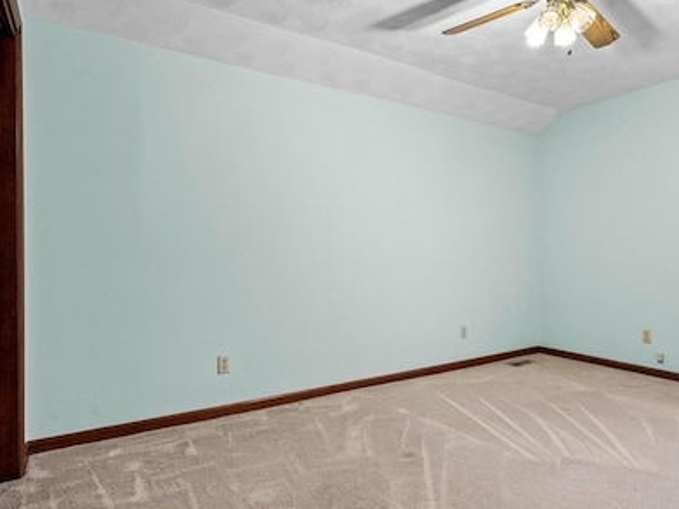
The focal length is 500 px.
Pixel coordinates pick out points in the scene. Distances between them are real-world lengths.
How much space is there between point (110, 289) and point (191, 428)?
0.97 m

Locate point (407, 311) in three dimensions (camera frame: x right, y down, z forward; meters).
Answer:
(0.61, 0.50, 4.32)

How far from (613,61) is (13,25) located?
3.75 meters

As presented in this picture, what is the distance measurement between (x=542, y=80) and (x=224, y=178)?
8.90 feet

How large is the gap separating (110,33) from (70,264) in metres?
1.35

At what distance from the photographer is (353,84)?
393cm

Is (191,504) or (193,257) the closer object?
(191,504)

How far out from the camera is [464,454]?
8.73 ft

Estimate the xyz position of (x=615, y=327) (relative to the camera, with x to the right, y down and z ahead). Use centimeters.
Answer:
(258, 68, 438)

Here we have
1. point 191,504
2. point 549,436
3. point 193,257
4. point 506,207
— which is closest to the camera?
point 191,504

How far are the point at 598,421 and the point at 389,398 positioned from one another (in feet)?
4.77

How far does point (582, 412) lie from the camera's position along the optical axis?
10.6 feet

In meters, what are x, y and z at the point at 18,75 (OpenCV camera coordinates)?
(-1.51, -0.86, 2.67)

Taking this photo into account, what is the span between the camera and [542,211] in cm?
516

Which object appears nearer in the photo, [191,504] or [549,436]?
[191,504]

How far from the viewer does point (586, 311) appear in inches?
184

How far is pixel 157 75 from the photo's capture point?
3.30 metres

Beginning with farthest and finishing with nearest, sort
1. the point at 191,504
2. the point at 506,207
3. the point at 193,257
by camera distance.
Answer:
the point at 506,207 → the point at 193,257 → the point at 191,504

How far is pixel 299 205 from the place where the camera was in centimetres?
379

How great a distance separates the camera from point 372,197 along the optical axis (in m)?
4.13

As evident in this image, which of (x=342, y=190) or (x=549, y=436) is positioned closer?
(x=549, y=436)

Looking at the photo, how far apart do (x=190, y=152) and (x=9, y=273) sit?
1229mm

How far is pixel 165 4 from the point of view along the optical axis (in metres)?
3.03
